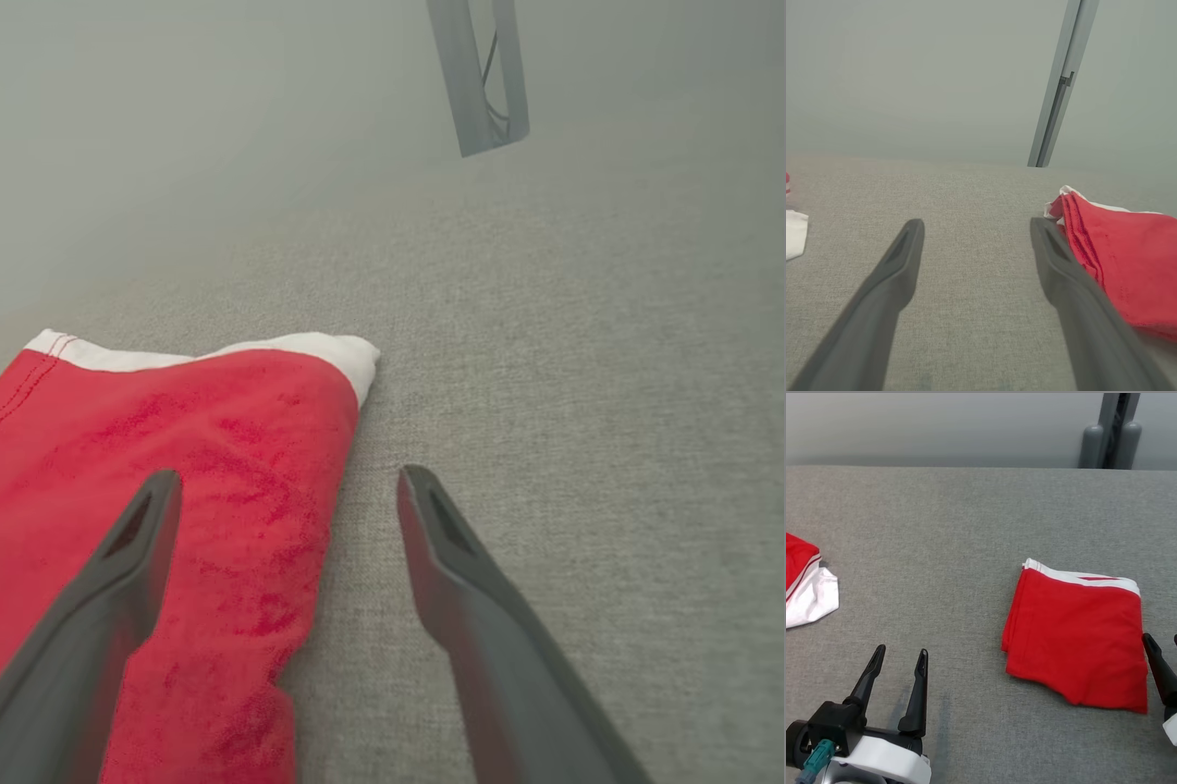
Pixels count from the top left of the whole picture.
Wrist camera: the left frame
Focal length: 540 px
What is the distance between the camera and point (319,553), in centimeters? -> 14 cm.
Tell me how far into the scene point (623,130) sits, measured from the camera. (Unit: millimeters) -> About 283 mm.
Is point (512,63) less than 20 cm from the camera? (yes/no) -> no
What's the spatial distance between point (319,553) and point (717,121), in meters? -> I'd say 0.25 m.
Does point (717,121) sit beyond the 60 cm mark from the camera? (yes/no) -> no
